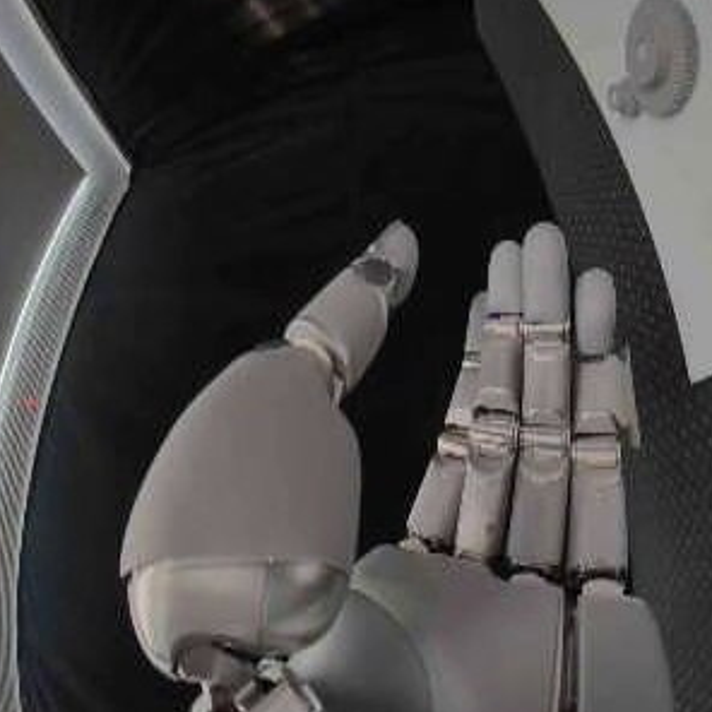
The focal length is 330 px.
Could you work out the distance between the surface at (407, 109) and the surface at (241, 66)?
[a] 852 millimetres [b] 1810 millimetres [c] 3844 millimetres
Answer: [a]
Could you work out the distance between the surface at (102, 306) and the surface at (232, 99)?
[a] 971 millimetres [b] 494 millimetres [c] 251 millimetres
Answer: [a]
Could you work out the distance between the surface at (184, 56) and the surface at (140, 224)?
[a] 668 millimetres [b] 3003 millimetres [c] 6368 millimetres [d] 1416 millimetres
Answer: [a]
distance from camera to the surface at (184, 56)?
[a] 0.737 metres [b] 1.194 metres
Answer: [b]
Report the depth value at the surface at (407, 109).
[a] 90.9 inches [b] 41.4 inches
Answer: [b]
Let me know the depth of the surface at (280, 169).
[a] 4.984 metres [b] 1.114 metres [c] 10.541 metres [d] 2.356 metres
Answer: [b]
